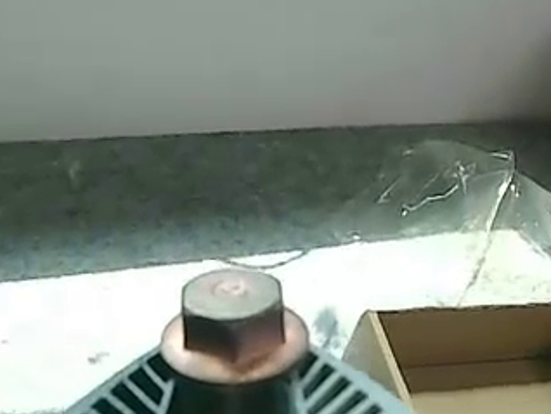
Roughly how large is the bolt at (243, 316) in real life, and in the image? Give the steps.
Actual size ≈ 1.4 cm
Opposite edges: (182, 316), (283, 316)
Size in pixels = 283 - 182 = 101 px
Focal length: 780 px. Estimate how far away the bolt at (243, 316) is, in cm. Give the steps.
Depth = focal length · actual size / size in pixels = 780 · 1.4 / 101 = 10.8 cm
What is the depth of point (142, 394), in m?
0.11
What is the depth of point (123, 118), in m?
0.51
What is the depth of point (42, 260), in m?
0.43
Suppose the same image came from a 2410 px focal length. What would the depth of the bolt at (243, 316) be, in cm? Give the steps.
Depth = focal length · actual size / size in pixels = 2410 · 1.4 / 101 = 33.4 cm
